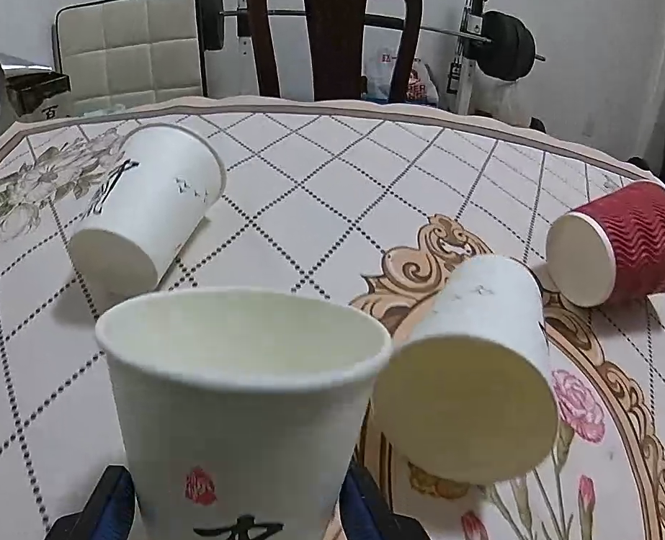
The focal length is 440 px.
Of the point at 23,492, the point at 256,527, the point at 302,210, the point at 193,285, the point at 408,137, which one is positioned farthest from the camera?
the point at 408,137

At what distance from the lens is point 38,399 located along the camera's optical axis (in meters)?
0.169

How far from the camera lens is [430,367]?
5.85 inches

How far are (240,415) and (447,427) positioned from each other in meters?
0.107

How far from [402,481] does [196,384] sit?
0.128 m

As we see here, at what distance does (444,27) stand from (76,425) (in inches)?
93.28

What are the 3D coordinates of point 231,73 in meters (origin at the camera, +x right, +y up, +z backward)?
(-0.412, 0.929, -1.895)

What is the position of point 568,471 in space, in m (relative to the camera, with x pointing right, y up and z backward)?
(0.119, -0.087, -0.178)

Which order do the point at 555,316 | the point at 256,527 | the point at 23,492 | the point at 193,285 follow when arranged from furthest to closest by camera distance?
the point at 555,316 → the point at 193,285 → the point at 23,492 → the point at 256,527

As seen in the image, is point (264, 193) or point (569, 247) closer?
point (569, 247)

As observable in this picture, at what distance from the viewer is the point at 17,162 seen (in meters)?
0.358

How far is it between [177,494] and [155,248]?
0.153 metres

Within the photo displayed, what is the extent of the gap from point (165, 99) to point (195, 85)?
0.294ft

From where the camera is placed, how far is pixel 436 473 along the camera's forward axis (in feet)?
0.549

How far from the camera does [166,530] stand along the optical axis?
3.26 inches

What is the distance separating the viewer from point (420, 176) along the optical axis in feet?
1.214

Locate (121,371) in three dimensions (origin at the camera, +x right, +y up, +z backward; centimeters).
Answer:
(-4.0, -1.9, -7.6)

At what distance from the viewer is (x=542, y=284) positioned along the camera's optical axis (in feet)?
0.926

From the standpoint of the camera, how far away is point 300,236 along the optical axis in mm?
283

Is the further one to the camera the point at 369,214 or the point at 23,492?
the point at 369,214

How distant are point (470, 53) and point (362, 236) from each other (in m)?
1.944

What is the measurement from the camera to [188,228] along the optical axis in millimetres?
238

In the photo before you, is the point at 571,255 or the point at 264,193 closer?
the point at 571,255
